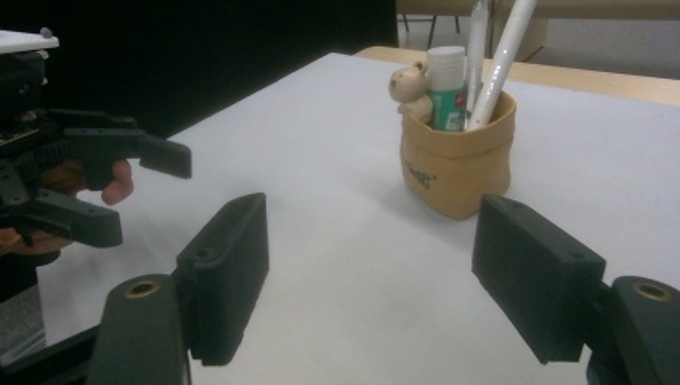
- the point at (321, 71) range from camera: 56.3 cm
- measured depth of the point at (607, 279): 20.3 cm
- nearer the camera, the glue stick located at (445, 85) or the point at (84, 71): the glue stick located at (445, 85)
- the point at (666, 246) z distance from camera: 21.1 cm
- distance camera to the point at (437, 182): 24.8 cm
